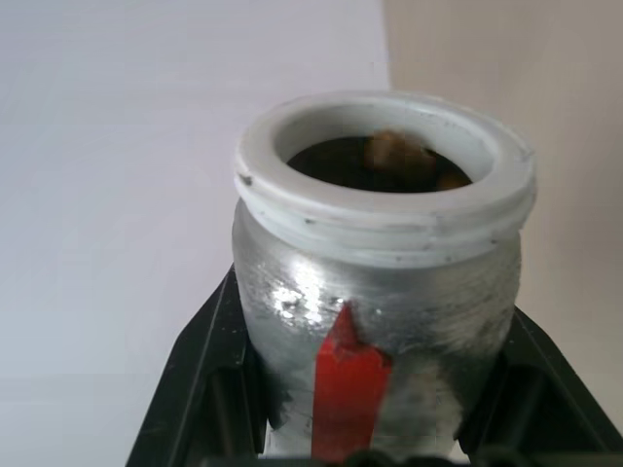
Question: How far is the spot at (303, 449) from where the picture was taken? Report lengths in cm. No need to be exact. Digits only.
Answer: 7

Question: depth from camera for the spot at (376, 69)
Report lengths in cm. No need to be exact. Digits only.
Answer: 61

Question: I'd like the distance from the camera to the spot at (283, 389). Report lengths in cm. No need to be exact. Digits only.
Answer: 6

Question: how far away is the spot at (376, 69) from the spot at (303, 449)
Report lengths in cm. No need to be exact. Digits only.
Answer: 63

